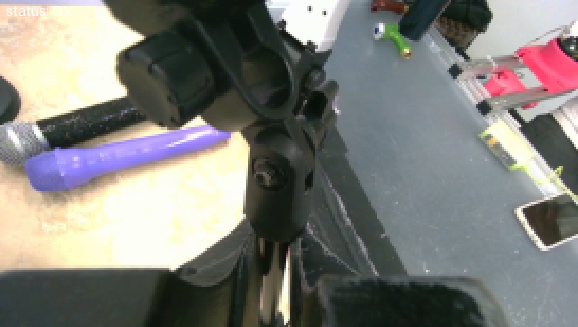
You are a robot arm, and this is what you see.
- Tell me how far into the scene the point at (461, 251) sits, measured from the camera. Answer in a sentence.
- From where the picture was taken, the point at (461, 251) is about 46.0 centimetres away.
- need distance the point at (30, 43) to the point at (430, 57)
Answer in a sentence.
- The Euclidean distance from the point at (30, 43) to the point at (430, 57) measures 78.5 centimetres.
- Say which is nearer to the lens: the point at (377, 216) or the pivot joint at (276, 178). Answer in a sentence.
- Of the point at (377, 216) and the pivot joint at (276, 178), the shallower in depth is the pivot joint at (276, 178).
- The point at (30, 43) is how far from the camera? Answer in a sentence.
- The point at (30, 43) lies at roughly 42.7 centimetres from the camera.
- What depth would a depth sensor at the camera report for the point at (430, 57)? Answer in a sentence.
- Looking through the camera, the point at (430, 57) is about 71.7 centimetres away.
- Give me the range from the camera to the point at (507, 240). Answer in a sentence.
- The z-distance from the camera to the point at (507, 240) is 49.8 centimetres.
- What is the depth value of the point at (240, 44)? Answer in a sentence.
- Measured from the camera, the point at (240, 44) is 7.1 centimetres away.
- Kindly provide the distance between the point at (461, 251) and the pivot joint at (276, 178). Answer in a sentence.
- Taking depth into account, the point at (461, 251) and the pivot joint at (276, 178) are 48.3 centimetres apart.
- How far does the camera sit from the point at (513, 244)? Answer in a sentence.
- Relative to the camera, the point at (513, 244) sits at a depth of 49.7 centimetres.
